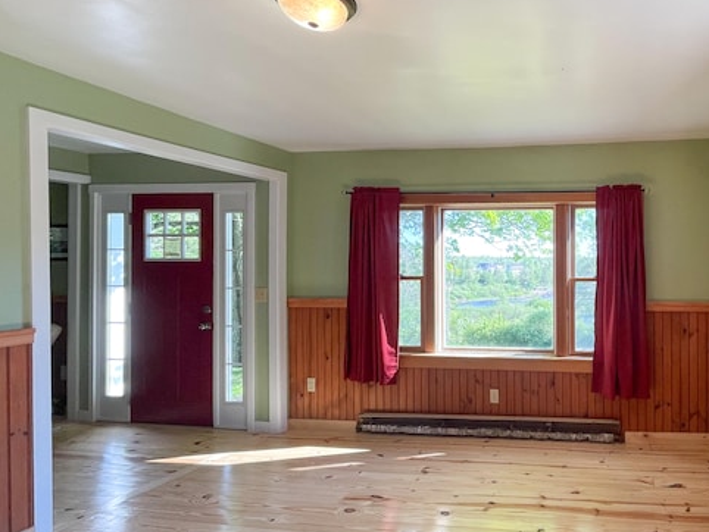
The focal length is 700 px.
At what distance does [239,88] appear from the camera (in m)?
3.64

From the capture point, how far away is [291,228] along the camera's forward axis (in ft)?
18.5

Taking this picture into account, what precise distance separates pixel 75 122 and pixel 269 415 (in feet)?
9.32

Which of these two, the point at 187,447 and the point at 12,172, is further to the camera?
the point at 187,447

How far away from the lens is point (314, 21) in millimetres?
2421

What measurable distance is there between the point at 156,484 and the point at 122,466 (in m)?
0.50

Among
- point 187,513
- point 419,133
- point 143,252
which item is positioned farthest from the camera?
point 143,252

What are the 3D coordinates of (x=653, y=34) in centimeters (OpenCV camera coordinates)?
(117, -90, 278)

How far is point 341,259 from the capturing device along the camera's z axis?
557cm

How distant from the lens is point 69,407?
581cm

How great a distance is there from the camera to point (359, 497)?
12.6 ft

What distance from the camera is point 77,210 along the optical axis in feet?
19.0

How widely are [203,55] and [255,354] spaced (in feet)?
9.55

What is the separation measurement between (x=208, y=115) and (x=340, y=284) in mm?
1854

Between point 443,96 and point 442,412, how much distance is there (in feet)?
8.52

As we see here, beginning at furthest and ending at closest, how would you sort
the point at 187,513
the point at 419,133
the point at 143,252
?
the point at 143,252 → the point at 419,133 → the point at 187,513

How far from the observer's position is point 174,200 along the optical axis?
5663 mm

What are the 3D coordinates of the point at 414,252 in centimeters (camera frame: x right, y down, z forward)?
(46, -11, 548)

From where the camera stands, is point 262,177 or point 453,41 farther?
point 262,177

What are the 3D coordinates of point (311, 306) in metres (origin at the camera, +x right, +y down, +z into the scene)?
(-0.35, 0.32, 5.56)

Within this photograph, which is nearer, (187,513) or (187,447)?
(187,513)

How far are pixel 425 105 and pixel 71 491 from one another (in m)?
3.00

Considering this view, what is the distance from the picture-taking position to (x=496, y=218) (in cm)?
536
